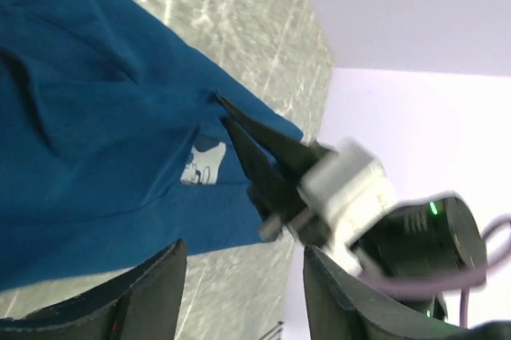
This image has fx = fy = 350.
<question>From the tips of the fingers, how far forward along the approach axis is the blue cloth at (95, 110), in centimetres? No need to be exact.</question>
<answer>13 centimetres.</answer>
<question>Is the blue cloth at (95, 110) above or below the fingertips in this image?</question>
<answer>Above.</answer>
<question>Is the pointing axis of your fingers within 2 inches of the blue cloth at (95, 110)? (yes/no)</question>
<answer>No.</answer>
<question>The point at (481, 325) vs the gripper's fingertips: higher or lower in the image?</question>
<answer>Lower.</answer>
